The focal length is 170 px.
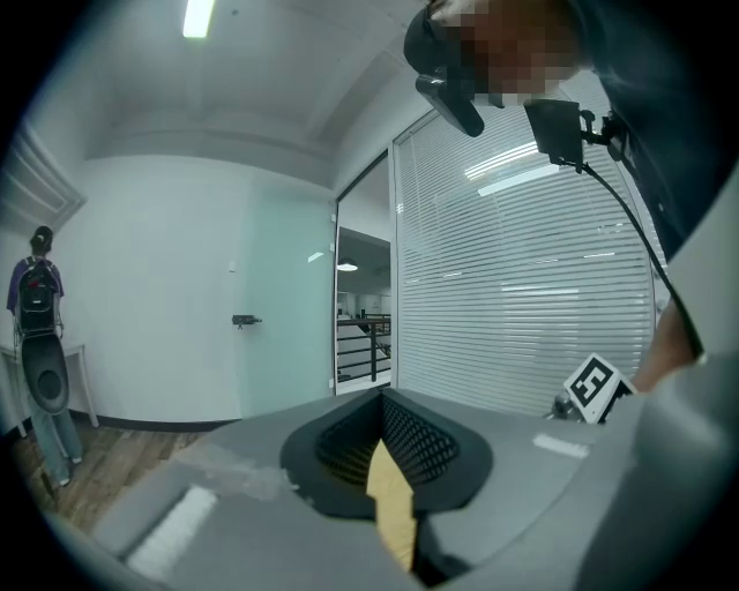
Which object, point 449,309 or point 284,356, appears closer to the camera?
point 449,309

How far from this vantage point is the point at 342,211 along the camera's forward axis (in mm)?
1824

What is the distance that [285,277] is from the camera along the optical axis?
1.45 metres

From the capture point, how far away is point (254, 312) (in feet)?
4.21

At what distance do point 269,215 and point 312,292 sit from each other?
0.83m

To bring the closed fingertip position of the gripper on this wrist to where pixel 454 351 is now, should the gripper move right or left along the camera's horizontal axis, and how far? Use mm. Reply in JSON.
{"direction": "right", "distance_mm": 348}

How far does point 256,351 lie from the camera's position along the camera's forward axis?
4.153 feet

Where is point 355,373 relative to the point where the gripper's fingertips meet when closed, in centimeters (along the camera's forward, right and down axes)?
(208.1, -26.5, 96.4)

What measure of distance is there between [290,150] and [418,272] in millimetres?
1993

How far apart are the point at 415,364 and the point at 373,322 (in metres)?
1.41

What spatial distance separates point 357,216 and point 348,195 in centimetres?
40.0

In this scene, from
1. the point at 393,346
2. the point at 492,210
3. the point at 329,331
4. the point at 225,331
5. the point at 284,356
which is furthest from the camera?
the point at 329,331

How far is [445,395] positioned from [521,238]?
0.74 m

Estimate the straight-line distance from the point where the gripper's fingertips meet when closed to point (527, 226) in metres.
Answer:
0.75

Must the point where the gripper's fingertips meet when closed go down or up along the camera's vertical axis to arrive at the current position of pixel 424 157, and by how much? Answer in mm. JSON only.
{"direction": "up", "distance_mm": 898}

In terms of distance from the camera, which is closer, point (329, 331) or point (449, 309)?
point (449, 309)

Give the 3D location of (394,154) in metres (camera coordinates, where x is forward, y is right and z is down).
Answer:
(1.037, 0.143, -1.032)

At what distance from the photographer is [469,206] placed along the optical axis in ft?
2.22

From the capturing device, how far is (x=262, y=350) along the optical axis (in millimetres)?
1294

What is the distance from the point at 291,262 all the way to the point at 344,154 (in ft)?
4.62

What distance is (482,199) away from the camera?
2.067 feet

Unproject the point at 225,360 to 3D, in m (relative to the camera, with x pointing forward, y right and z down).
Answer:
(1.112, -1.208, 0.518)

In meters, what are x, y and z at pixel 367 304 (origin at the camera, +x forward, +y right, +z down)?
(2.534, -0.097, 0.103)

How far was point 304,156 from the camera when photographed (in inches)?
61.92

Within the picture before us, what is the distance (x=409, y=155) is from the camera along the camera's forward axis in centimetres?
95.1

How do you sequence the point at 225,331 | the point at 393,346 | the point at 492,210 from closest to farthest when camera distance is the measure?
the point at 492,210
the point at 393,346
the point at 225,331

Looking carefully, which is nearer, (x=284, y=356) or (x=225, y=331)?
(x=225, y=331)
